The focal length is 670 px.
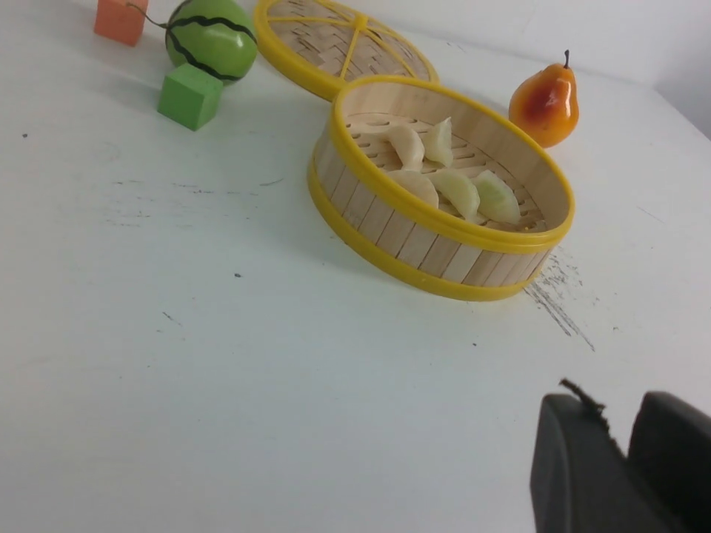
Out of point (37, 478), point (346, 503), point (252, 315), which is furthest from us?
point (252, 315)

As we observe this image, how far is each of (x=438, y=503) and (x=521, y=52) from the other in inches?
32.68

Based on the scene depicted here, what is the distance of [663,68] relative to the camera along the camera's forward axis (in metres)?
1.154

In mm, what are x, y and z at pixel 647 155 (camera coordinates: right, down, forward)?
(403, -154, 931)

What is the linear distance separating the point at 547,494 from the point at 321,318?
0.345m

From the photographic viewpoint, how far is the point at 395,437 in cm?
39.6

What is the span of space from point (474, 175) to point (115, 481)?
418 millimetres

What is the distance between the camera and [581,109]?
38.12 inches

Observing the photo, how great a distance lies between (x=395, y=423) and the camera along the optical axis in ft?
1.324

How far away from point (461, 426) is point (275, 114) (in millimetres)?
345

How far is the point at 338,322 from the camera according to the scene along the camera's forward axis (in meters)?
0.449

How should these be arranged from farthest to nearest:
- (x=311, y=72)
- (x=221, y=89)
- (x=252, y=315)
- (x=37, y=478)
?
(x=311, y=72), (x=221, y=89), (x=252, y=315), (x=37, y=478)

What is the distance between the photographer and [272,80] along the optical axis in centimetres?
67.0

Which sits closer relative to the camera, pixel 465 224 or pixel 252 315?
pixel 252 315

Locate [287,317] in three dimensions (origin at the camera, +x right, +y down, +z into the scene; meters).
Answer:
(-0.044, 0.034, 0.435)

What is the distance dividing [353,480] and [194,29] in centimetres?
39.0

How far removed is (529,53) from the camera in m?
1.036

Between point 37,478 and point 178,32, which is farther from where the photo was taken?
point 178,32

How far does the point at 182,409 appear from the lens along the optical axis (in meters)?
0.356

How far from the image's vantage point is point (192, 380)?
1.219ft

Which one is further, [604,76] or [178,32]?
[604,76]

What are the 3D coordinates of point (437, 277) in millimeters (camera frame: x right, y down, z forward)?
(62, 9, 505)

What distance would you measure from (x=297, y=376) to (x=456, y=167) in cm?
29.4
